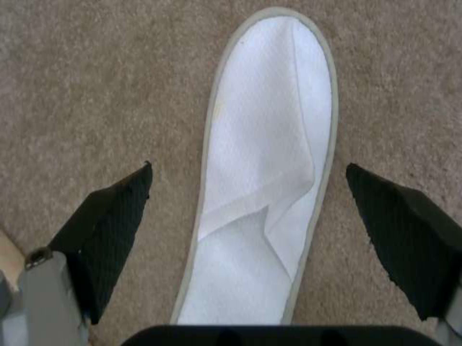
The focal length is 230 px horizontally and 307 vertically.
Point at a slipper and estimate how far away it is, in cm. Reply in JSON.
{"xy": [269, 168], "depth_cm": 17.7}
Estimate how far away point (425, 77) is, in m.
0.204
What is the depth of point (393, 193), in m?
0.091
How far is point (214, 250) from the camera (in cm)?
19.1
